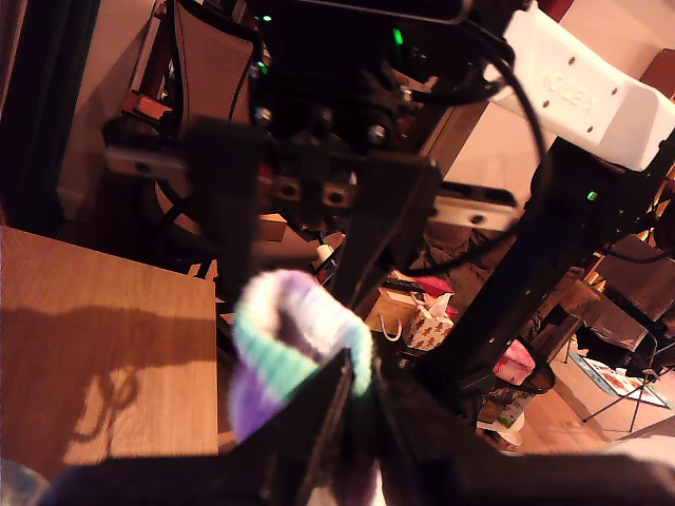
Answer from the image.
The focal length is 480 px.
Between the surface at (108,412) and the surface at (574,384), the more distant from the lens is the surface at (574,384).
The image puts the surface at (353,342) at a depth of 131mm.
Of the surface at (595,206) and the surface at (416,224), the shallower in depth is the surface at (416,224).
